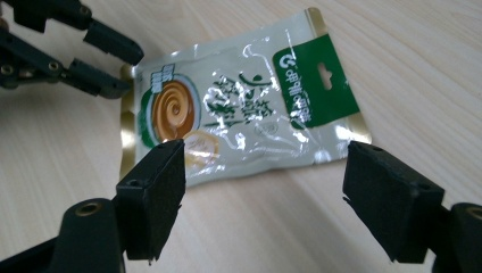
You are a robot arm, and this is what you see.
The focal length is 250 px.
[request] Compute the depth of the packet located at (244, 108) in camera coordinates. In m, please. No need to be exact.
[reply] It's 0.19 m away.
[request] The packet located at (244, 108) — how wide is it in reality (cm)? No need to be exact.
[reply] The packet located at (244, 108): about 17 cm.
